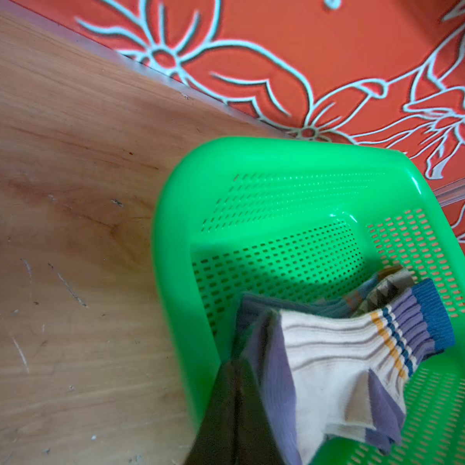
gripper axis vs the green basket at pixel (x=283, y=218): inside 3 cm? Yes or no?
no
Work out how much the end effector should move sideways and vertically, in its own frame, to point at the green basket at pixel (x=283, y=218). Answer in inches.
right: 2.0 in / down: 0.8 in
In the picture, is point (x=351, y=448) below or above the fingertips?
below
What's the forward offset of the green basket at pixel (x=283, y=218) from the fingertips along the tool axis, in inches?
6.6 in
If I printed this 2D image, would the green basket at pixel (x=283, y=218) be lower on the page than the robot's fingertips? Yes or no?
no
